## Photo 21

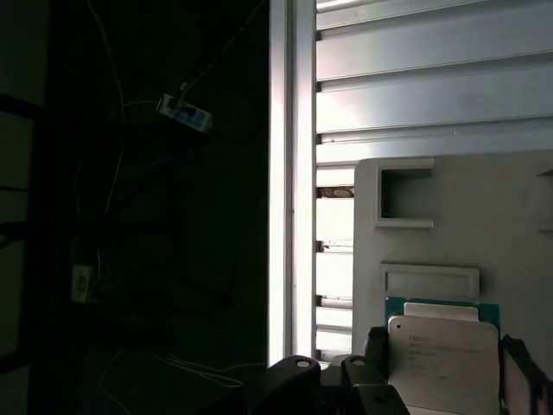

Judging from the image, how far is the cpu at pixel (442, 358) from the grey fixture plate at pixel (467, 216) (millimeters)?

90

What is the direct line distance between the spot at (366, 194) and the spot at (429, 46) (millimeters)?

100

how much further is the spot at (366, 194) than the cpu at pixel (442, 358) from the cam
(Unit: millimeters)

73

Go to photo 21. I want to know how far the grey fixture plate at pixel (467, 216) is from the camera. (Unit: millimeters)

202

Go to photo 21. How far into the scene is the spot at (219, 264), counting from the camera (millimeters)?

1128

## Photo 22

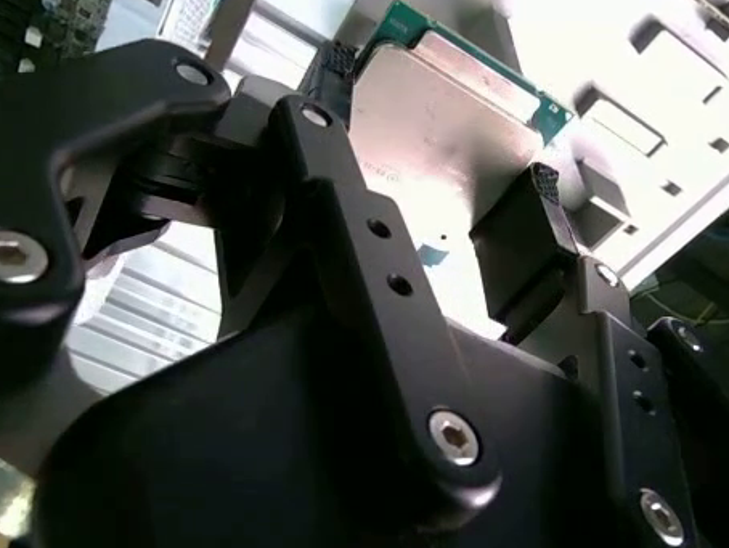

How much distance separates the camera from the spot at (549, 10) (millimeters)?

345

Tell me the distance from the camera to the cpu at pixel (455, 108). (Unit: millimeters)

148

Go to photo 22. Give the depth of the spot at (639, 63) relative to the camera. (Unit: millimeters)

358

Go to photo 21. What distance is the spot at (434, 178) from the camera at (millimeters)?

209

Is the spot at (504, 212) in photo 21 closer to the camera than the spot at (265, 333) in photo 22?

No.

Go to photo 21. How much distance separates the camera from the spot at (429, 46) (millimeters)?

212

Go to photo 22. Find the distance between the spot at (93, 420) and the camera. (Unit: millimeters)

63

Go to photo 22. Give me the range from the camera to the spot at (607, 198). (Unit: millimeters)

387

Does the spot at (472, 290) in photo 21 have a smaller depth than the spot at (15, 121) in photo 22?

No.

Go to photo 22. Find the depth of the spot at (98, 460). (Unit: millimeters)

59

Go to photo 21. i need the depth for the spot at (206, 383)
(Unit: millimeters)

1130

